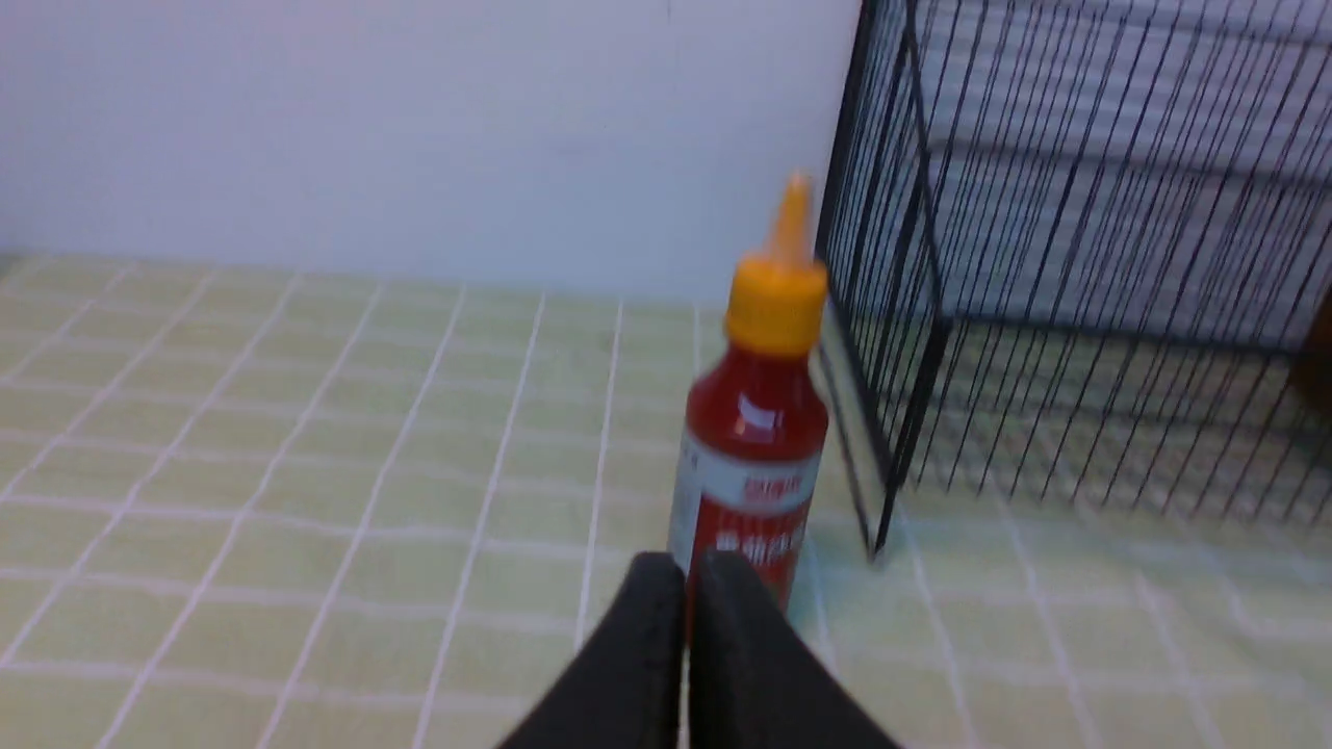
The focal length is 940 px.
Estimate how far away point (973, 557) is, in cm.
43.2
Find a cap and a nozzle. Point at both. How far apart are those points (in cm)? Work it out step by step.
Cap: pixel (778, 287), depth ≈ 29.8 cm
Nozzle: pixel (788, 242), depth ≈ 30.4 cm
Offset in the image plane ≈ 1.6 cm
Depth offset = 30.4 − 29.8 = 0.6 cm
Straight-line distance = √(offset in the image plane² + depth offset²) = √(1.6² + 0.6²) = 1.7 cm
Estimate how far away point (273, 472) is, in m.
0.417
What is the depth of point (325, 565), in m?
0.376
